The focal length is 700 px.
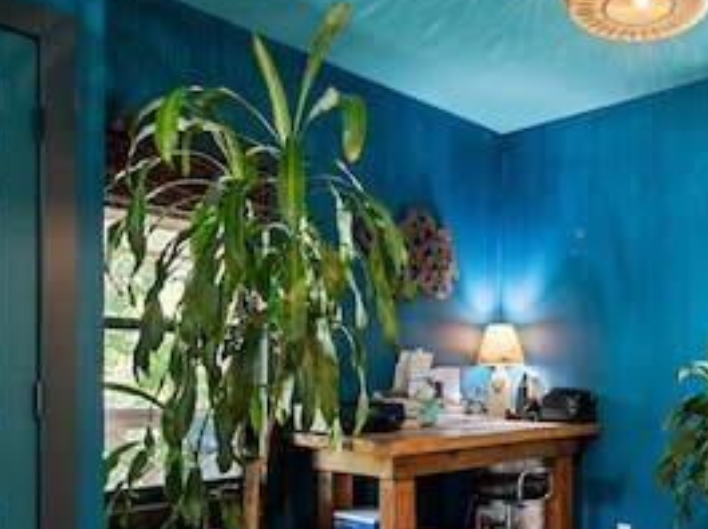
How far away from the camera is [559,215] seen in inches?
160

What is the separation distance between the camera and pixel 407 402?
348 cm

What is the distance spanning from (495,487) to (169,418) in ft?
4.70

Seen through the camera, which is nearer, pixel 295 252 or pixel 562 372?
pixel 295 252

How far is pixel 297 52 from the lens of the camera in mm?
3716

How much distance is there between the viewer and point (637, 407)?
3454mm

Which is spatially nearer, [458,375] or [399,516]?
[399,516]

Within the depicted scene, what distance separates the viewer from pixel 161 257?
8.80 feet

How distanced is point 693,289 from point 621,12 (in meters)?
1.83

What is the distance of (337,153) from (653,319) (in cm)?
183

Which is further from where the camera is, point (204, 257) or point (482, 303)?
point (482, 303)

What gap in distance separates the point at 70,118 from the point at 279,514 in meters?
1.81

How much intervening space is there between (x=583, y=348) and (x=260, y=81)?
209 centimetres

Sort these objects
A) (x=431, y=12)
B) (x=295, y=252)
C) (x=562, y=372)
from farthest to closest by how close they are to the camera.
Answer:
(x=562, y=372) → (x=431, y=12) → (x=295, y=252)

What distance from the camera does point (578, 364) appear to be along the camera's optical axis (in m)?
3.81

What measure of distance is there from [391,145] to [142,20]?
1246mm

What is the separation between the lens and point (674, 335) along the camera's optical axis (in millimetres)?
3337

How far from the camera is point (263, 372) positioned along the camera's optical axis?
8.12 feet

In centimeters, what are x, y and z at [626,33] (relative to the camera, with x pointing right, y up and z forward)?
(81, 67, 206)

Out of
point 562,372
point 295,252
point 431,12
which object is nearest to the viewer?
point 295,252

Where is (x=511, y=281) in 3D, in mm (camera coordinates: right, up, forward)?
(991, -109, 4299)

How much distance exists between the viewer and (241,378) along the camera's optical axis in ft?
7.92

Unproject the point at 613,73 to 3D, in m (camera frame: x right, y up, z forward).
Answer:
(1.29, 0.93, 3.45)
